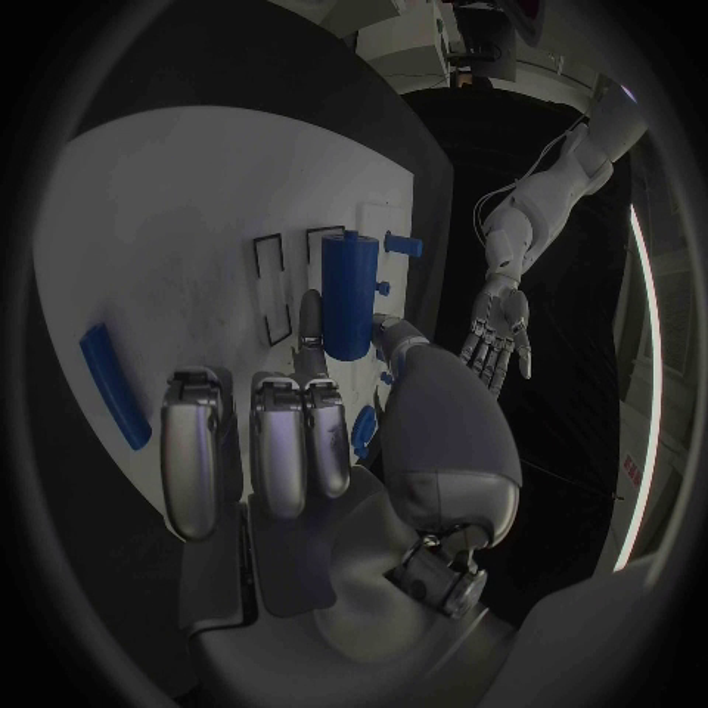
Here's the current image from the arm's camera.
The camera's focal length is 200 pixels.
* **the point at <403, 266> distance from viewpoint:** 12 in
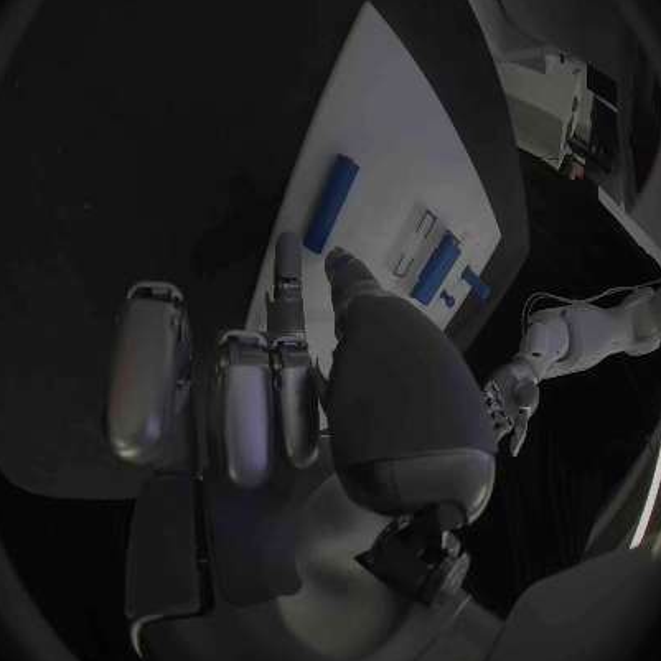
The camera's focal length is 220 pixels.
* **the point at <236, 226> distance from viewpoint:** 5 in
